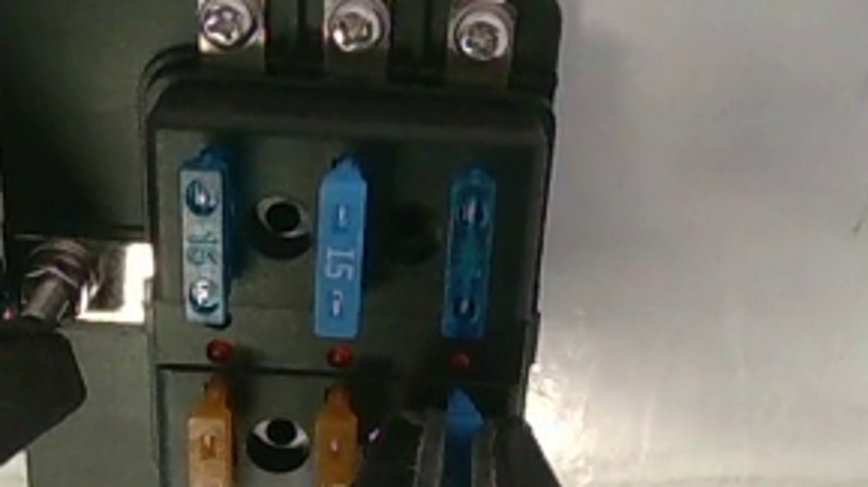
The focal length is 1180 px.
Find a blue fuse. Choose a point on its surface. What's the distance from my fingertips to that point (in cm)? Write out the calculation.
Where the fingertips would meet: pixel (435, 440), depth ≈ 14.9 cm
Blue fuse: pixel (340, 196), depth ≈ 13.2 cm
Ahead = object depth - fingertip depth = 13.2 - 14.9 = -1.7 cm
Right of the fingertips ≈ -1.0 cm
Down from the fingertips ≈ -2.9 cm
Total distance = sqrt(ahead^2 + right^2 + down^2) = sqrt((-1.7)^2 + (-1.0)^2 + (-2.9)^2) = 3.5 cm
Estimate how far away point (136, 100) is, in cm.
14.3
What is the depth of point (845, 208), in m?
0.160
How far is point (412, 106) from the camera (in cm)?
13.7
